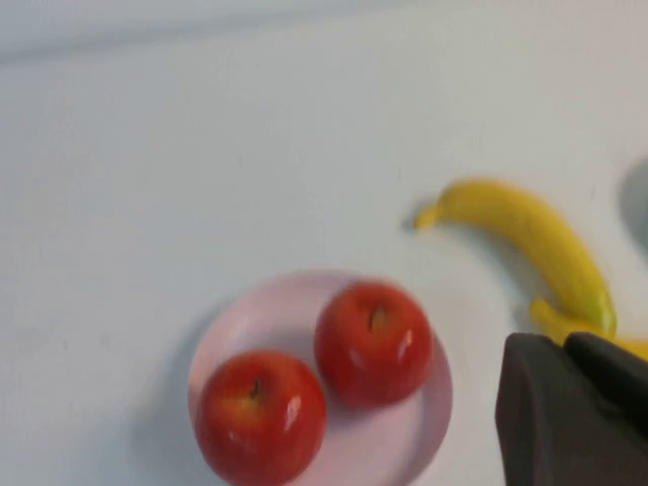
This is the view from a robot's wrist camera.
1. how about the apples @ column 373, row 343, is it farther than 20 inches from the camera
No.
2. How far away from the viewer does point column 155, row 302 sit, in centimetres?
Roughly 49.4 centimetres from the viewpoint.
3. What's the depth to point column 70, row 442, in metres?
Somewhere near 0.422 metres.
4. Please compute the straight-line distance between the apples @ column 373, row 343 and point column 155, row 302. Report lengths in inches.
It comes to 8.0 inches.
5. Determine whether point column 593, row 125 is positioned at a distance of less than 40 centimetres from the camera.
No.
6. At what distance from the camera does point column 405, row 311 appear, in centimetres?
Around 38.9 centimetres.
